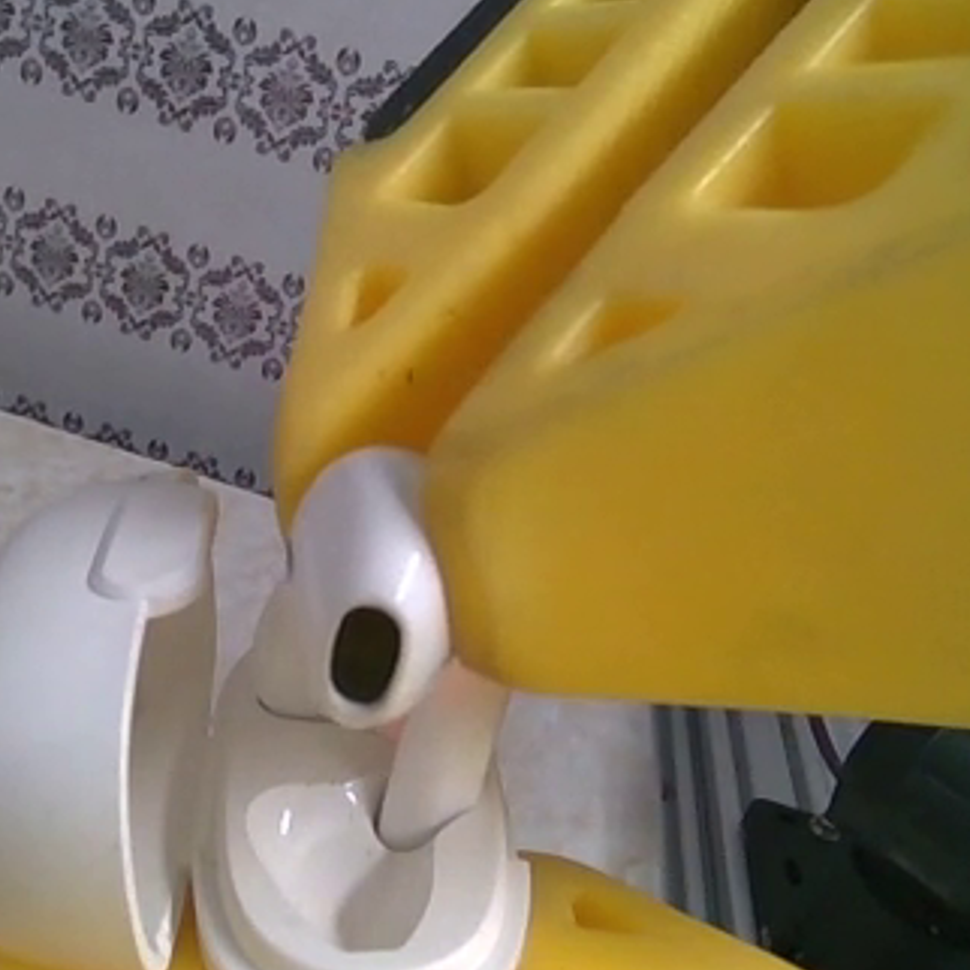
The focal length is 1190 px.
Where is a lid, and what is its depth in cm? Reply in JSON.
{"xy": [58, 745], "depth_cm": 6.4}
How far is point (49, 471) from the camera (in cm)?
65.1
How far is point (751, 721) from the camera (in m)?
0.612
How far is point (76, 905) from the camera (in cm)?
6.4
